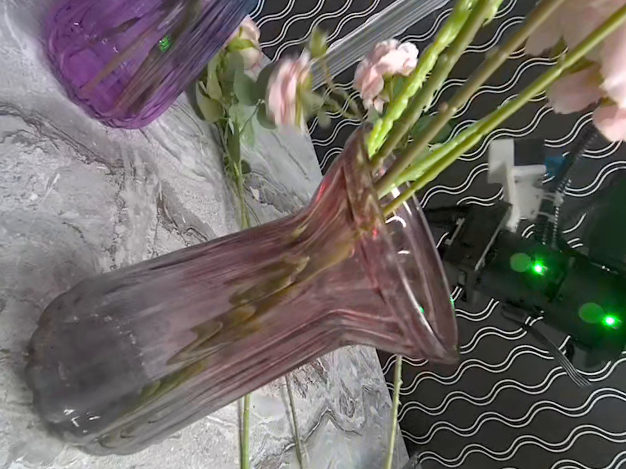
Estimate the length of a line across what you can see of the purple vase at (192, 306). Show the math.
Real size ≈ 22.2 cm
Edge pixels: (29, 352), (432, 240)
Apparent size = √((432 - 29)² + (352 - 240)²) = 418 px
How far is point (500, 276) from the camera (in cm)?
36.6
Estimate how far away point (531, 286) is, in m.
0.357
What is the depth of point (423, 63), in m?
0.150
